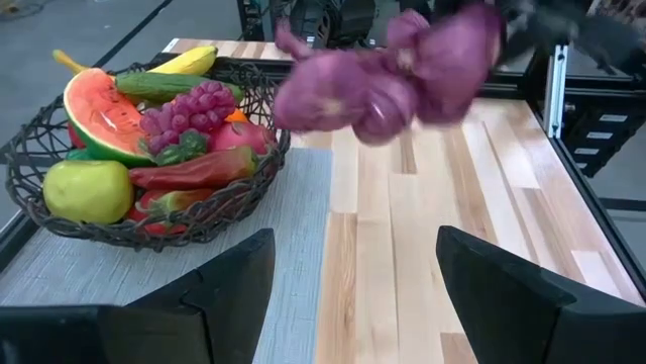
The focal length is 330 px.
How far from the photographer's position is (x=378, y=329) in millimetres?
339

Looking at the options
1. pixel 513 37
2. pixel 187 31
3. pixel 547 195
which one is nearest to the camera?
pixel 513 37

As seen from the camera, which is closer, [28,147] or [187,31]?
[28,147]

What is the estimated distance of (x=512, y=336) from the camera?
0.07m

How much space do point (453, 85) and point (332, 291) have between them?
0.25 meters

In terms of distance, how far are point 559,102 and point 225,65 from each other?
570 millimetres

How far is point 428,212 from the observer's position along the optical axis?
0.44 metres

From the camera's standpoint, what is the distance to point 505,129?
0.57m

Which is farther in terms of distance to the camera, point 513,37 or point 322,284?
point 322,284

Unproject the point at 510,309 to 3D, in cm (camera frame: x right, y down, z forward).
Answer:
(4.0, 2.7, 7.0)

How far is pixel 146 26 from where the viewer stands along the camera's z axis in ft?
9.86

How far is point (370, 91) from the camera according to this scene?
0.23m

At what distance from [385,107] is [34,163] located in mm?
377

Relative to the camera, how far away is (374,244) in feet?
1.34

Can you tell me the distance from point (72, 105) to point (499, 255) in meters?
0.42

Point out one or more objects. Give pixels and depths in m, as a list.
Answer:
- yellow-green apple (87, 190): 0.306 m
- cucumber (166, 86): 0.401 m
- yellow banana (197, 61): 0.458 m
- watermelon slice (96, 111): 0.354 m

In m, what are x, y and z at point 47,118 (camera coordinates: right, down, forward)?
(-0.343, -0.082, 0.398)

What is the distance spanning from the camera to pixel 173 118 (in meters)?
0.36
